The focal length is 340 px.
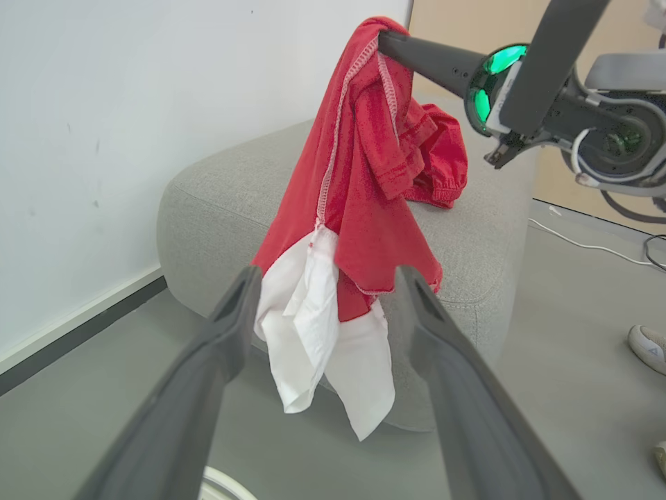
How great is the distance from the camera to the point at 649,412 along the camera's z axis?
25.09 inches

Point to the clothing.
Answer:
(366, 208)

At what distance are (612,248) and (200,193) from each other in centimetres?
133.2

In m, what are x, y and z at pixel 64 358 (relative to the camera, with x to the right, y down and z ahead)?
(-0.498, 0.201, 0.588)

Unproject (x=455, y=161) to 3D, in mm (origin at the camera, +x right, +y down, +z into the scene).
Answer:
(169, -122, 467)

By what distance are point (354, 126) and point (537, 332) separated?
30.34 inches

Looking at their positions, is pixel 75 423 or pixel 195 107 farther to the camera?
pixel 195 107

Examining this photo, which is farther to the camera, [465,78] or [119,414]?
[119,414]

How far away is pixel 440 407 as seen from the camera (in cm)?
9.0

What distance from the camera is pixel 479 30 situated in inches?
43.75

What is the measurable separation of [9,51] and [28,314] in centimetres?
39.2

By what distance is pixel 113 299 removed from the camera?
2.119 feet

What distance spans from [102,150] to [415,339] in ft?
2.074

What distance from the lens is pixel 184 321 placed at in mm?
689

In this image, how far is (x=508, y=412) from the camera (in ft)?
0.249

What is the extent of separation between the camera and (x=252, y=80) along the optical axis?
0.785 m

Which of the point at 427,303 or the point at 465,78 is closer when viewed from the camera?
the point at 427,303

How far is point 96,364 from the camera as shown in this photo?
0.589m
